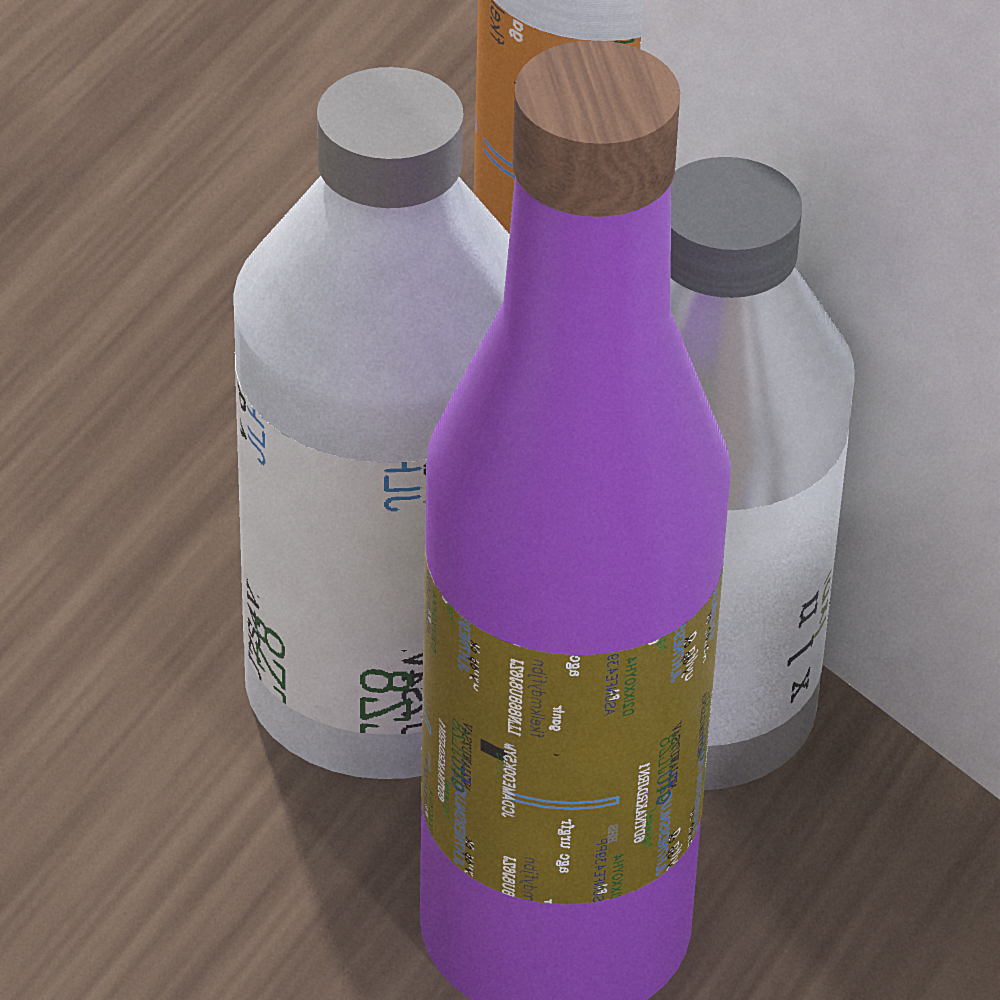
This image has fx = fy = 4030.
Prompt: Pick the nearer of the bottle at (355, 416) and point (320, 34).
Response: The bottle at (355, 416)

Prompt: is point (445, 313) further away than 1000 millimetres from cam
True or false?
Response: False

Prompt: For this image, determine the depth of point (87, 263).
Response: 1044 millimetres

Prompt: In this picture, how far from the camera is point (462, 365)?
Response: 839 millimetres

